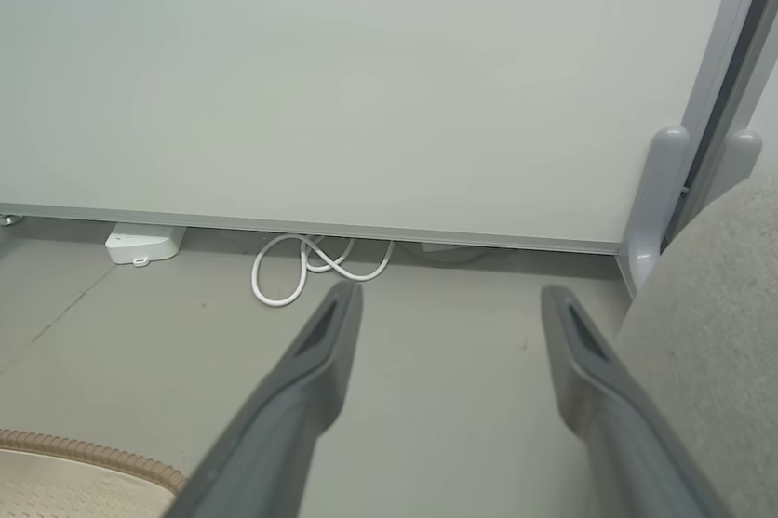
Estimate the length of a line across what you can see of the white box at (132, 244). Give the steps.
Actual size ~ 10.2 cm
Opposite edges: (105, 243), (179, 248)
Size in pixels = sqrt((179 - 105)**2 + (248 - 243)**2) = 74 px
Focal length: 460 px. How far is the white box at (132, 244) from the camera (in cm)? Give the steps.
Depth = focal length * actual size / size in pixels = 460 * 10.2 / 74 = 63.4 cm
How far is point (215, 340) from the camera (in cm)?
56.2
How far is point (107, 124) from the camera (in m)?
0.551
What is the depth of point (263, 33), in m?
0.470
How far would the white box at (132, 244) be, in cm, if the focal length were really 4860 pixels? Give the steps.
Depth = focal length * actual size / size in pixels = 4860 * 10.2 / 74 = 669.9 cm
